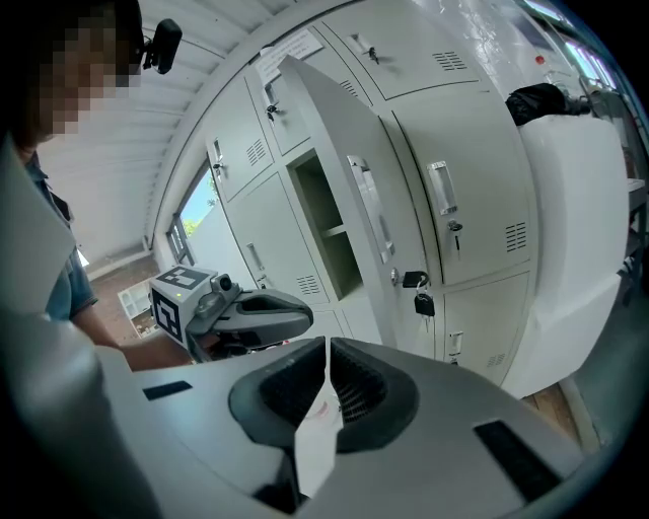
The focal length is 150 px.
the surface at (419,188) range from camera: 28.6 cm
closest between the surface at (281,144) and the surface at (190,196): The surface at (281,144)
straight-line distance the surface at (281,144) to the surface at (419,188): 37.8 cm
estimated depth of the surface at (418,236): 31.0 cm
